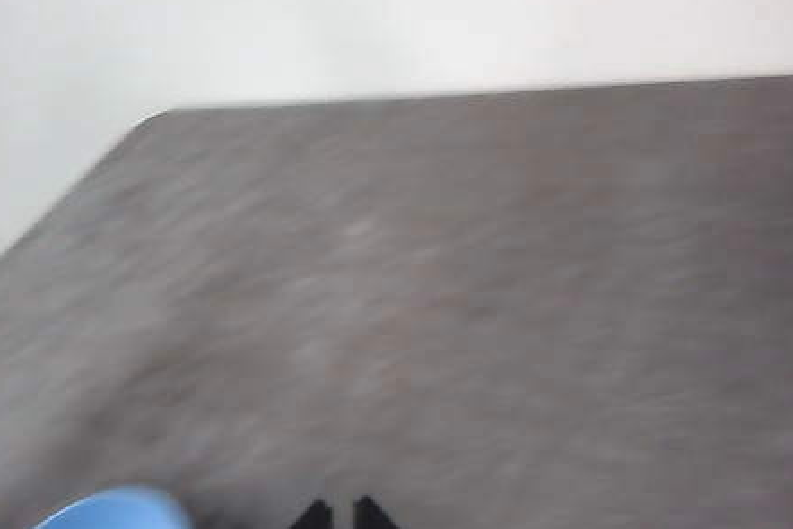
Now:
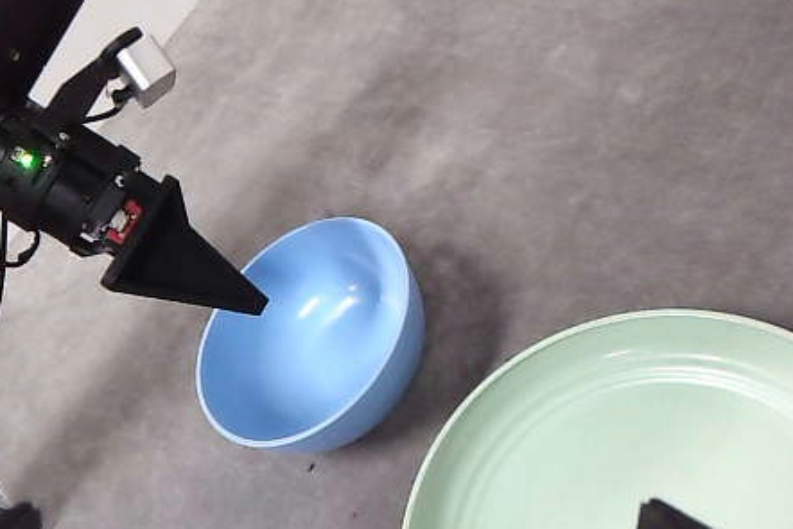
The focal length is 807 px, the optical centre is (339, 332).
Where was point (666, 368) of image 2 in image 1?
out of view
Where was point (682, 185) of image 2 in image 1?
[408, 457]
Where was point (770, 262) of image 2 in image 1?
[476, 519]
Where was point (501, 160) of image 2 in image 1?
[264, 435]
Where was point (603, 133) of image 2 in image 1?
[346, 414]
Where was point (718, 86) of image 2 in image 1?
[428, 381]
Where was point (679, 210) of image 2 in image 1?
[407, 478]
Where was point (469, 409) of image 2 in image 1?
out of view
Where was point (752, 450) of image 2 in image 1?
out of view
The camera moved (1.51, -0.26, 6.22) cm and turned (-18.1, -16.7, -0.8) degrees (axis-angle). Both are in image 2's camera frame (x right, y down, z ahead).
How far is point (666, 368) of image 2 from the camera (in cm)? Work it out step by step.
Same point in image 1: out of view, so can't triangulate
Depth by eye ~ 34.4 cm
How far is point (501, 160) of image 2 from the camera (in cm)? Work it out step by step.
Same point in image 1: (264, 435)
Lens distortion: small
Without the rotation = (264, 435) rotated by (18.1, 16.7, 0.8) degrees = (504, 176)
Parallax in y = 176 - 160 = 16 px
Pixels from centre = 176 - 332 = -156 px
Depth = (focal length * move down - pixels from centre * move ahead) / parallax = (807 * (-0.26) - (-156) * 6.22) / 16 = (-209.82 - (-970.32)) / 16 = 760.5 / 16 = 47.5 cm
